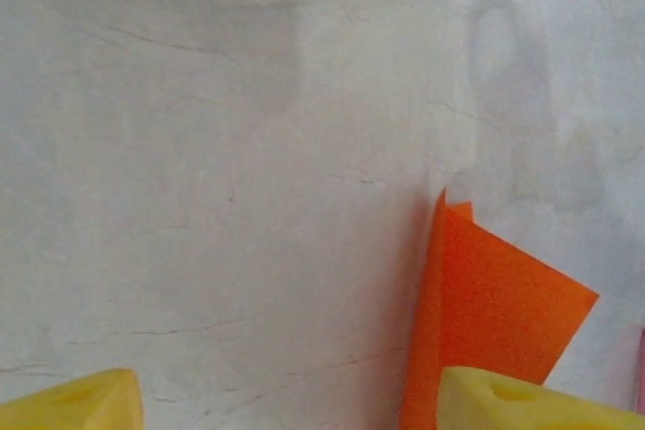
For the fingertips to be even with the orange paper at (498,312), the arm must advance 12.5 centimeters.
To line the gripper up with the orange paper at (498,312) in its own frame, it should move 9.8 centimeters right and 8.1 centimeters down.
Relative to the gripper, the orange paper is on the right.
